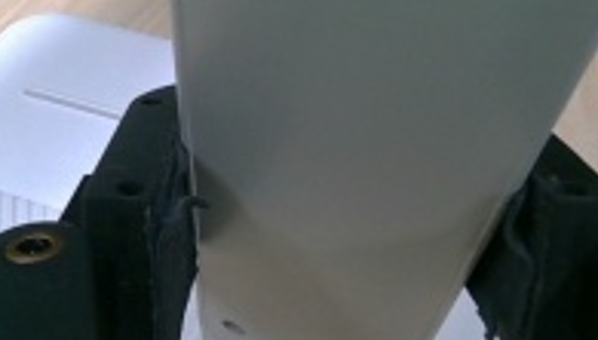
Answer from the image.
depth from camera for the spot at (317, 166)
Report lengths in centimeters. 8.0 cm.
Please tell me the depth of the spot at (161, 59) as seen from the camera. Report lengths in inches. 9.0 in.
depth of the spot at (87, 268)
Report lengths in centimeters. 6.8 cm.
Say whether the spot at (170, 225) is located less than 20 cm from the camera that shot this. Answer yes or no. Yes.
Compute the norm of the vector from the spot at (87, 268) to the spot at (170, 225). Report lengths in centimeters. 1.5 cm.
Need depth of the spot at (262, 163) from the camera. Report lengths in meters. 0.082 m.
